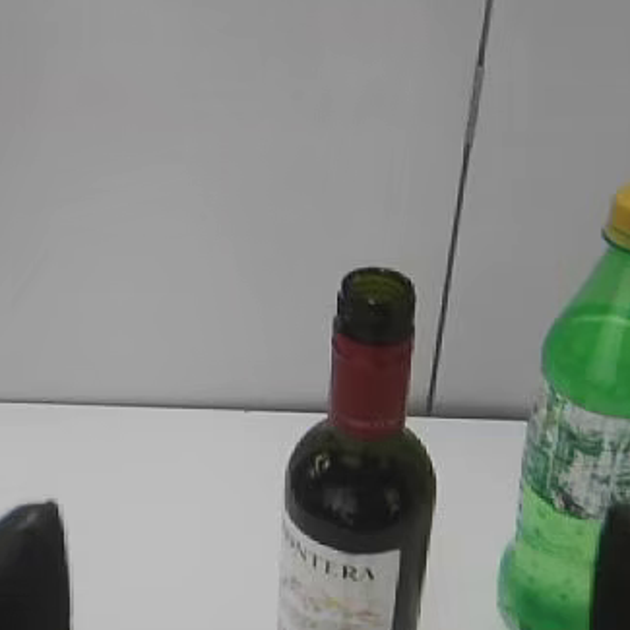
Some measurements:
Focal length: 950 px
- Treating the picture as a map oriented with north at the top, which is further south: the green plastic bottle at (613, 349) or the wine bottle at (359, 479)?
= the wine bottle
- Rotate this image 180 degrees: would the green plastic bottle at (613, 349) then appear lower than the bottle label at (338, 596)?
= yes
- If the bottle label at (338, 596) were mistakenly moved to exactly where the green plastic bottle at (613, 349) is, would it shift to the right or left?
= right
- If the robot finishes with the green plastic bottle at (613, 349) and moves on to the wine bottle at (359, 479), is its sideways motion in the image to the left or right?
= left
